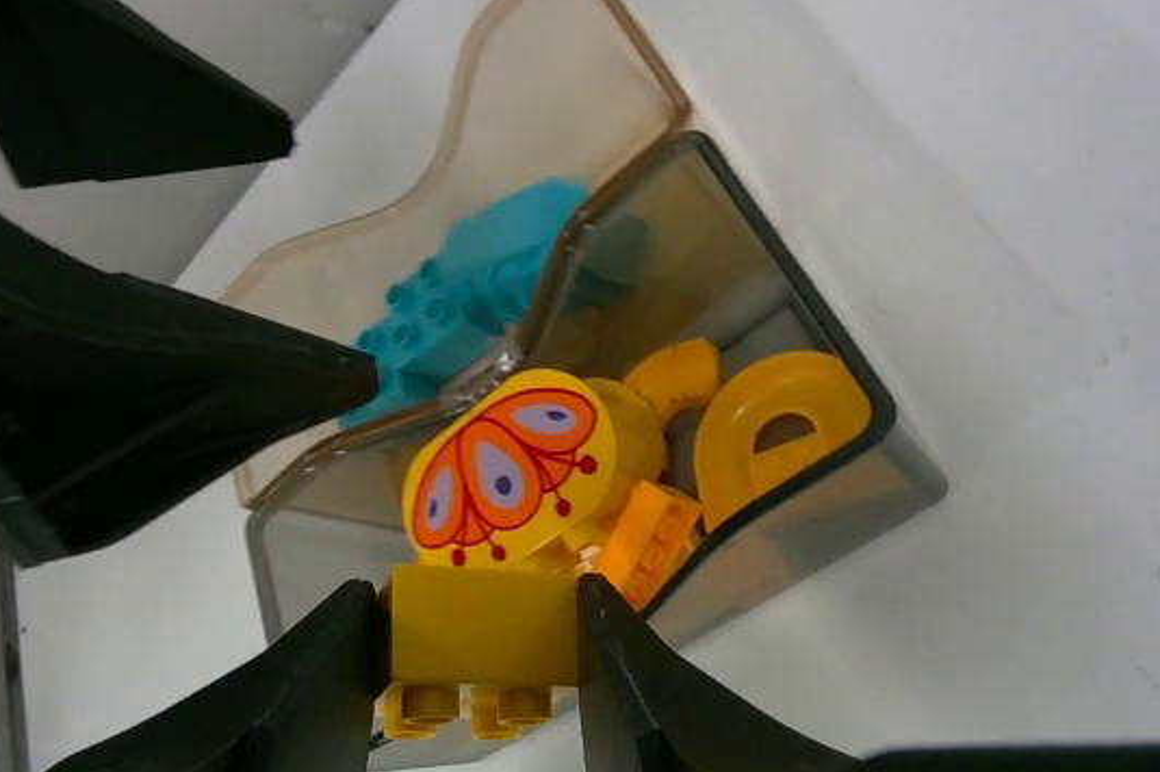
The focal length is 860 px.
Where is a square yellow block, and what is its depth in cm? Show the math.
Pixel: (469, 625)
Opposite edges: (483, 683), (486, 568)
Apparent size = sqrt((486 - 483)^2 + (683 - 568)^2) = 115 px
Physical size ≈ 1.8 cm
Distance = focal length * physical size / apparent size = 860 * 1.8 / 115 = 13.5 cm
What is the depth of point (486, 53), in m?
0.233
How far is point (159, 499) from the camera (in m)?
0.187
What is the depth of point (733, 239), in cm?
21.1
